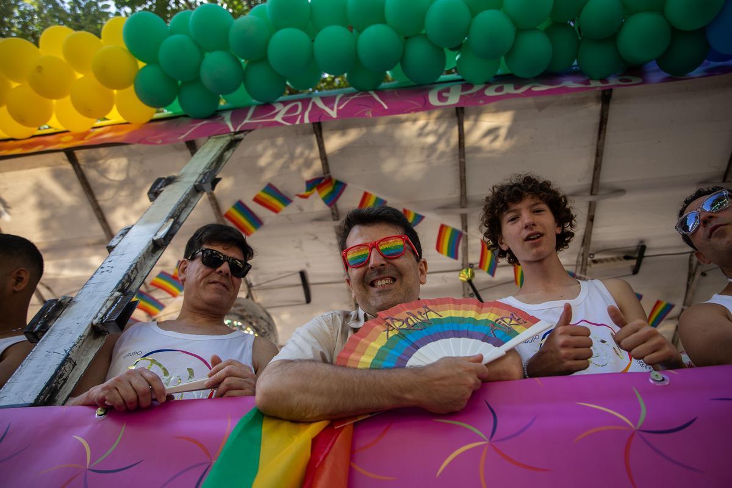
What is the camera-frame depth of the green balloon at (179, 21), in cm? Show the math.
Opposite edges: (190, 10), (190, 36)
Actual size across the view ≈ 19.2 cm
Size in pixels = 36 - 10 = 26 px
Focal length ≈ 450 px
Distance = focal length · actual size / size in pixels = 450 · 19.2 / 26 = 332.3 cm
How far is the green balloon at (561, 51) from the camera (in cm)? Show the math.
Opposite edges: (562, 23), (563, 72)
Actual size across the view ≈ 35.0 cm
Size in pixels = √((563 - 562)² + (72 - 23)²) = 49 px
Distance = focal length · actual size / size in pixels = 450 · 35.0 / 49 = 321.4 cm
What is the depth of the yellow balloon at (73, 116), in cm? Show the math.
Opposite edges: (54, 101), (87, 130)
Actual size across the view ≈ 35.3 cm
Size in pixels = √((87 - 54)² + (130 - 101)²) = 44 px
Distance = focal length · actual size / size in pixels = 450 · 35.3 / 44 = 361.0 cm
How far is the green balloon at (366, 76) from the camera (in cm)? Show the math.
Opposite edges: (348, 72), (380, 85)
Actual size across the view ≈ 26.7 cm
Size in pixels = √((380 - 348)² + (85 - 72)²) = 35 px
Distance = focal length · actual size / size in pixels = 450 · 26.7 / 35 = 343.3 cm
